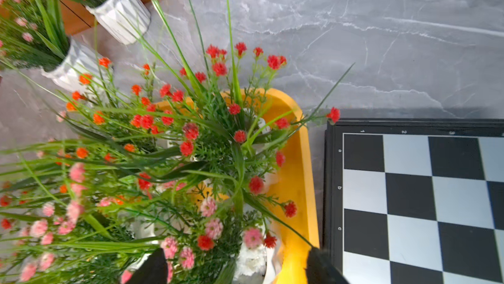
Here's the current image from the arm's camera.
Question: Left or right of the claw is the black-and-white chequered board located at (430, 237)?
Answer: right

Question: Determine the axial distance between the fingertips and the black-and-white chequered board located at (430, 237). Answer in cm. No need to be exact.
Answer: 6 centimetres

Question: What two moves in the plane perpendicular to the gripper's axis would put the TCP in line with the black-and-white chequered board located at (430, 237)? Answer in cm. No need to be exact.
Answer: 16 centimetres right, then 6 centimetres down

